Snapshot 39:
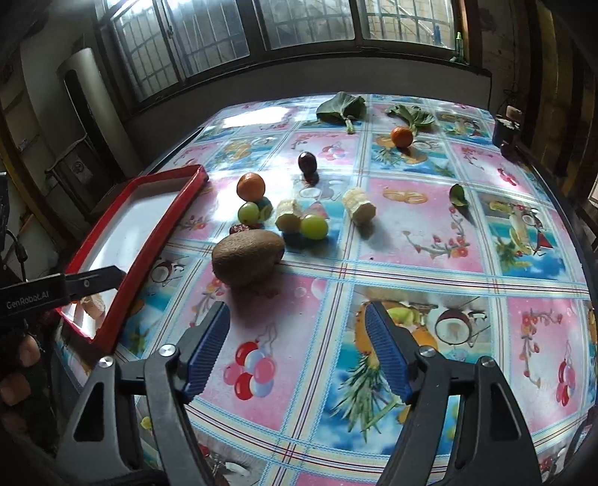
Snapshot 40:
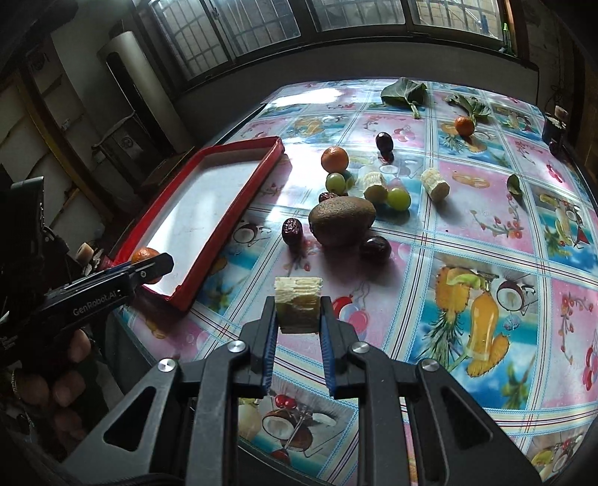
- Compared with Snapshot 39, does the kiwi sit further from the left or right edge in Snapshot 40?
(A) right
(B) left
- B
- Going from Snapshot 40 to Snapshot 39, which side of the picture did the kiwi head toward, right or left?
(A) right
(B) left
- B
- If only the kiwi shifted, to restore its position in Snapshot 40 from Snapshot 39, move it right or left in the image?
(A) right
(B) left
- A
